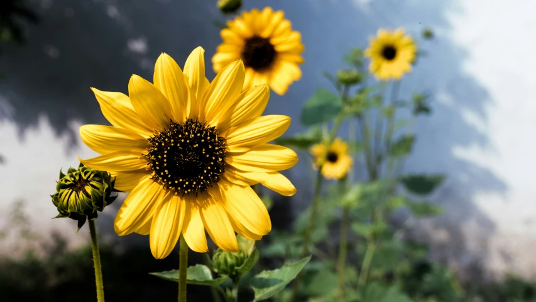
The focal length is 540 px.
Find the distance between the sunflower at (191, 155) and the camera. Roughly 24.7 cm.
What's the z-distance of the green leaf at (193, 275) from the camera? 23.9 cm, roughly.
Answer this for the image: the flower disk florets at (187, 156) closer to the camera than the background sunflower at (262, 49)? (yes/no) yes
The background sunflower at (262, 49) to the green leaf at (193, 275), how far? I get 20.7 cm.
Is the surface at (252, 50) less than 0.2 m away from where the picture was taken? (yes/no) no
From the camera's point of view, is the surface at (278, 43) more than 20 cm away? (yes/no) yes
